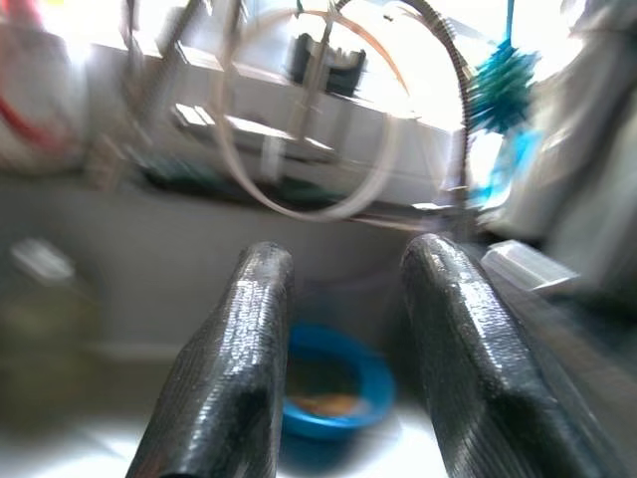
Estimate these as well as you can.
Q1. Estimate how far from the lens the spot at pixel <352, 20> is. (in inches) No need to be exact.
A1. Approx. 17 in.

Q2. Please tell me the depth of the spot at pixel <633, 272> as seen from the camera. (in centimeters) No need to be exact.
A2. Approx. 40 cm.

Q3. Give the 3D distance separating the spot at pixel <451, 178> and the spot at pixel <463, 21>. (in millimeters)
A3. Approx. 287 mm.

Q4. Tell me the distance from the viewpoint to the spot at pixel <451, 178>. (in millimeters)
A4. Approx. 377 mm.

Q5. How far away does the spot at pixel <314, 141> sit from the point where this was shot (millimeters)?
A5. Approx. 465 mm.

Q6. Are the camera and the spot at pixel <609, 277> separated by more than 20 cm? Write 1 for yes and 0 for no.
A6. 1

